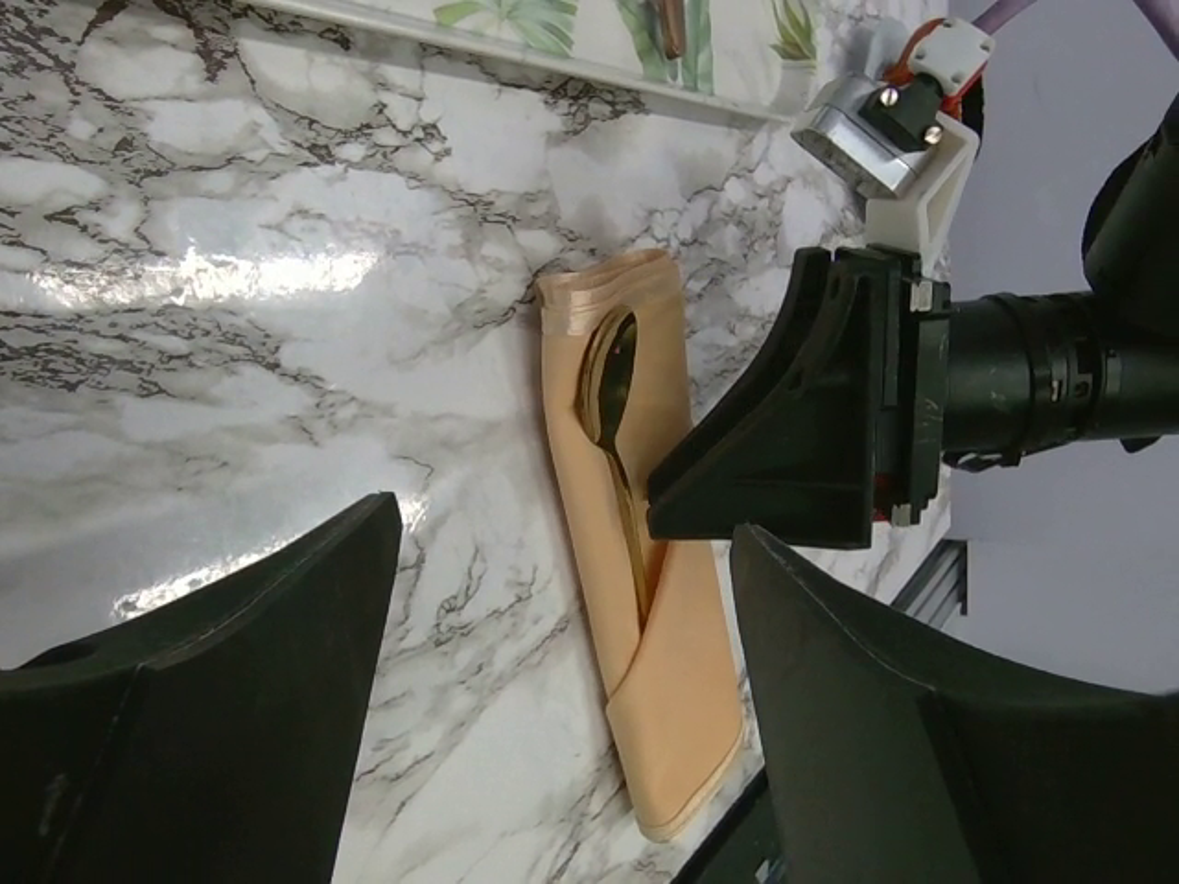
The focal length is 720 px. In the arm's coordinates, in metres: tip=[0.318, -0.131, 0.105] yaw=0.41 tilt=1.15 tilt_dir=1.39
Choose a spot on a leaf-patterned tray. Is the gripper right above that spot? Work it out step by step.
Leaf-patterned tray: pixel (747, 63)
Going straight down, the gripper lands at: (326, 513)
Offset right in the image ≈ 0.232 m
Offset up in the image ≈ 0.218 m
Image right, in the arm's axes = (cos(yaw), sin(yaw)) = (cos(0.41), sin(0.41)) = (0.917, 0.399)
Image up, in the arm's axes = (-sin(yaw), cos(yaw)) = (-0.399, 0.917)
Move = offset right * image right + offset up * image up = 0.232 * (0.917, 0.399) + 0.218 * (-0.399, 0.917) = (0.126, 0.292) m
Goal = tip + move = (0.318, -0.131) + (0.126, 0.292) = (0.444, 0.161) m
Distance to move = sqrt(0.126^2 + 0.292^2) = 0.318 m
Lined up (within 0.02 m)? 0.318 >= 0.02, so no
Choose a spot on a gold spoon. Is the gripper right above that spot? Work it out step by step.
Gold spoon: pixel (608, 369)
Going straight down, the gripper lands at: (326, 513)
Offset right in the image ≈ 0.096 m
Offset up in the image ≈ 0.046 m
Image right, in the arm's axes = (cos(yaw), sin(yaw)) = (cos(0.41), sin(0.41)) = (0.917, 0.399)
Image up, in the arm's axes = (-sin(yaw), cos(yaw)) = (-0.399, 0.917)
Move = offset right * image right + offset up * image up = 0.096 * (0.917, 0.399) + 0.046 * (-0.399, 0.917) = (0.070, 0.080) m
Goal = tip + move = (0.318, -0.131) + (0.070, 0.080) = (0.388, -0.051) m
Distance to move = sqrt(0.070^2 + 0.080^2) = 0.106 m
Lined up (within 0.02 m)? 0.106 >= 0.02, so no
